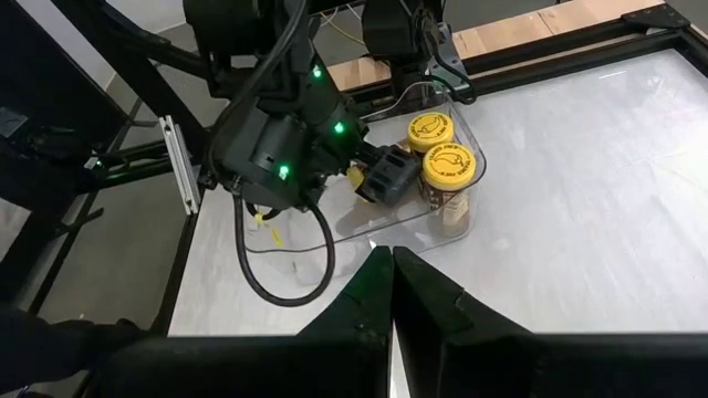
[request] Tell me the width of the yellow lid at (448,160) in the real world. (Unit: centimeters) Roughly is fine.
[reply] 5
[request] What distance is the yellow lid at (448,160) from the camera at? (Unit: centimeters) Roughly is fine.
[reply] 35
